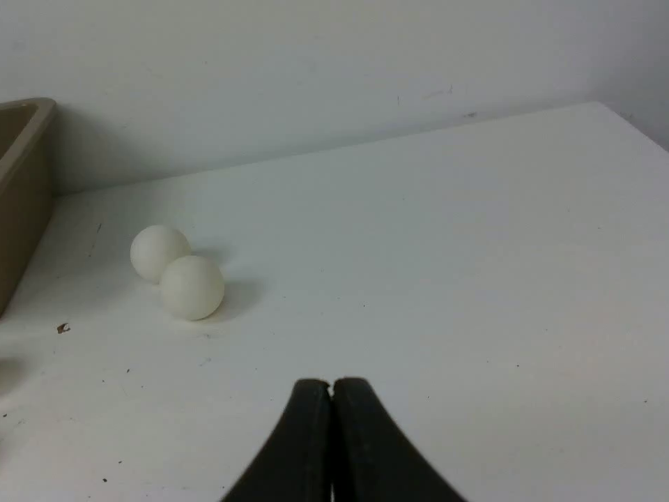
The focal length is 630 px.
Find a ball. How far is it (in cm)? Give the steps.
Position in the image: (193, 286)
Edge pixels: (160, 288), (224, 288)
Size in pixels = 224 - 160 = 64 px
Real size ~ 3.9 cm
Depth = focal length * real size / size in pixels = 630 * 3.9 / 64 = 38.4 cm
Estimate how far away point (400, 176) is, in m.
0.531
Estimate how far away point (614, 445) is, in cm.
28.8
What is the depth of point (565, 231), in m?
0.430
